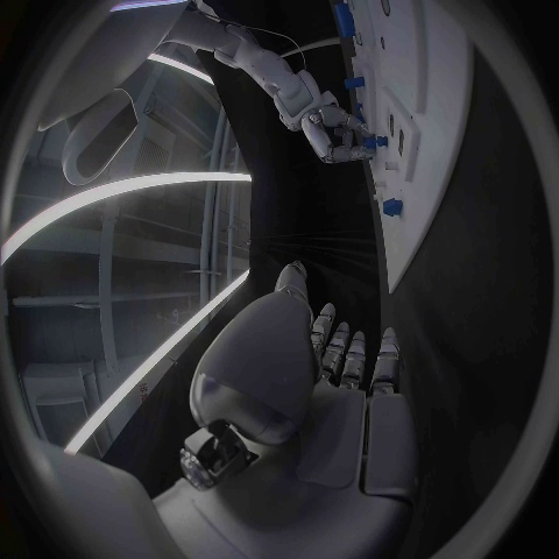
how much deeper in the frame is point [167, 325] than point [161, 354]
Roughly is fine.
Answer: 0.78 m.
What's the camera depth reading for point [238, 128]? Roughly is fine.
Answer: 1.16 m.
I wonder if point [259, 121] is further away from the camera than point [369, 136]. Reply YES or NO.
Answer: YES.
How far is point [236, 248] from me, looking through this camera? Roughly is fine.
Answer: 2.95 m.
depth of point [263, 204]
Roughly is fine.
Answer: 1.56 m.
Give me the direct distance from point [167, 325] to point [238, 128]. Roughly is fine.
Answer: 2.26 m.
